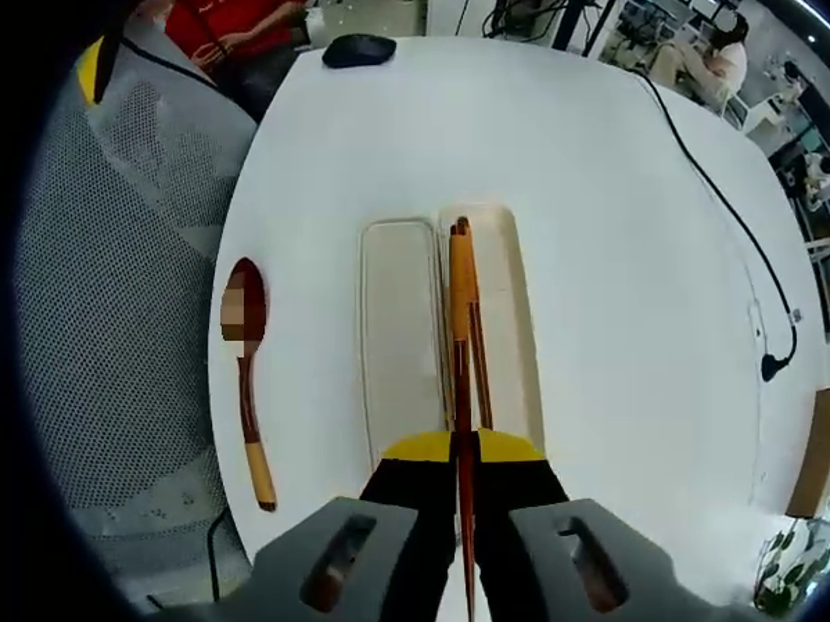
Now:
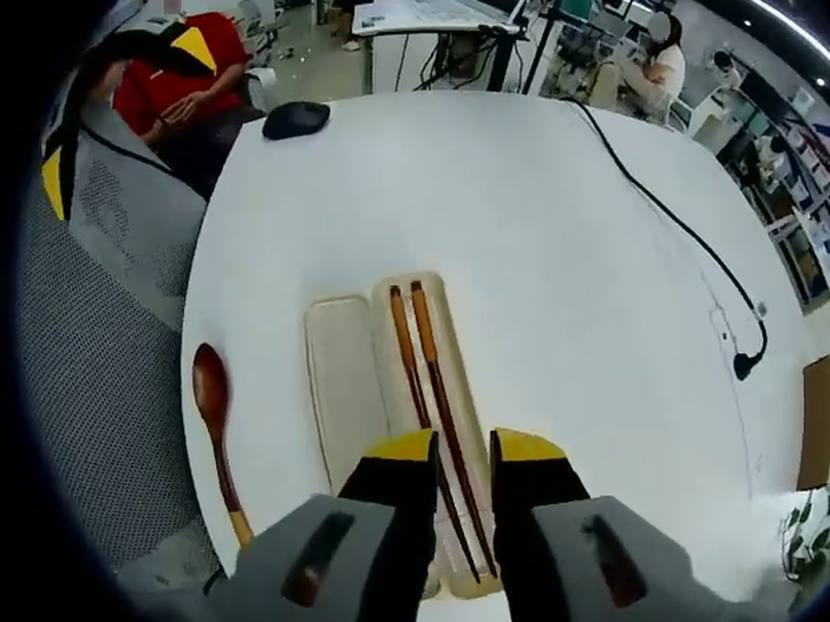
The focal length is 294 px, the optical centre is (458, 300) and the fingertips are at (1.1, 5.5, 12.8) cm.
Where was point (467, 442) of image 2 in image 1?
[520, 389]
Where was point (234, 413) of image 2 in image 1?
[269, 334]
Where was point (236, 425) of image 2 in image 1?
[267, 349]
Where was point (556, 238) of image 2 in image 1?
[621, 201]
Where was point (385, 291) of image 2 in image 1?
[450, 222]
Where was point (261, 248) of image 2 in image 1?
[316, 166]
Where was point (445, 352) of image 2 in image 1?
[509, 291]
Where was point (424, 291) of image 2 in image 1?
[492, 225]
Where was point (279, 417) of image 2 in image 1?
[319, 342]
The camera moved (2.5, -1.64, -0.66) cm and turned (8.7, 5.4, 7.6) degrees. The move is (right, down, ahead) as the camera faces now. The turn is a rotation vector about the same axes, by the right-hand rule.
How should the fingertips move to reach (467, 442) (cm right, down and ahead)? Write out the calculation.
Match in image 1: (520, 389)
Lens distortion: small
With the camera's turn undone = (520, 389) rotated by (-8.7, -5.4, -7.6) degrees = (509, 431)
Parallax in x = 509 - 467 = 42 px
Pixels from centre = 509 - 458 = 51 px
Depth = (focal length × move right - pixels from centre × move ahead) / parallax = (294 × 2.5 - 51 × (-0.66)) / 42 = (735 - (-33.66)) / 42 = 768.66 / 42 = 18.3 cm
Right of the camera ≈ 0.6 cm
Down from the camera ≈ 9.7 cm
Offset = (right, down, depth) - fingertips = (0.6, 9.7, 18.3) - (1.1, 5.5, 12.8) = (-0.5, 4.2, 5.5) cm
Between the fingers? no
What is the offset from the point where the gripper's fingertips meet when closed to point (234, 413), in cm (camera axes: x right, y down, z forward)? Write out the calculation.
Match in image 1: (269, 334)
Lens distortion: too large to triangulate
Depth ≈ 16.2 cm
Right of the camera ≈ -16.9 cm
Down from the camera ≈ 8.6 cm
Offset = (right, down, depth) - fingertips = (-16.9, 8.6, 16.2) - (1.1, 5.5, 12.8) = (-18.0, 3.1, 3.4) cm
Between the fingers? no
